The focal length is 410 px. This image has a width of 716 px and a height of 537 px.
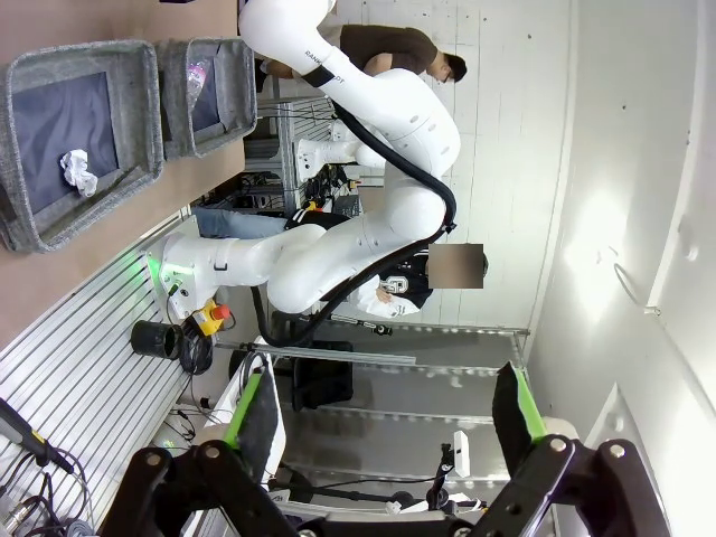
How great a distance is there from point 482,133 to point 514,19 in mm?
1059

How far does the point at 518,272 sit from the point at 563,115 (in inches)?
63.53

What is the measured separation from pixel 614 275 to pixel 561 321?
3.530 feet

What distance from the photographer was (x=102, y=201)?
0.456 m

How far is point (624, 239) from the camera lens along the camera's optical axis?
7.510ft

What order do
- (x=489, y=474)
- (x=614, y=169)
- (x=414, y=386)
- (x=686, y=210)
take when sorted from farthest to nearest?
(x=414, y=386) > (x=489, y=474) > (x=614, y=169) > (x=686, y=210)

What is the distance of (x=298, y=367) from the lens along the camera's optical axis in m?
3.018

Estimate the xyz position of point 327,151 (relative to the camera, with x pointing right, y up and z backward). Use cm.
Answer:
(-18.3, 65.2, -207.7)

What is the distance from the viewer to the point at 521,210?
3.574m

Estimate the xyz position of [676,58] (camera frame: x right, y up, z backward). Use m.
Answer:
(1.720, 1.183, -1.492)

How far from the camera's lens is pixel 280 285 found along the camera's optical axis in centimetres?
81.2

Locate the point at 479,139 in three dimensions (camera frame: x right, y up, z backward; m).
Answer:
(1.020, 1.177, -3.298)

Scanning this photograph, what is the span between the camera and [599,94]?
252.1 centimetres

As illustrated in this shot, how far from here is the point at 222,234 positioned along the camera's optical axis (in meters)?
1.885

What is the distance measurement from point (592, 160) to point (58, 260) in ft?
10.982

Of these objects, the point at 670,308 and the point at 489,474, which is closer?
the point at 670,308

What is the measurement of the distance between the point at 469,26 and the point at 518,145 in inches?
44.41

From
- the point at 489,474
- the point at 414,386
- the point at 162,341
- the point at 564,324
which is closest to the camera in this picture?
the point at 162,341

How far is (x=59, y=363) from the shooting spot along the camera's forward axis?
57.6 centimetres

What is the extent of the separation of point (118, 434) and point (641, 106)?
9.671 feet

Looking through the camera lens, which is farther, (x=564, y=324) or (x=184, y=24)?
(x=564, y=324)

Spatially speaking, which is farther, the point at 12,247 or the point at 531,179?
the point at 531,179

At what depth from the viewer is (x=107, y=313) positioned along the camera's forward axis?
723 millimetres
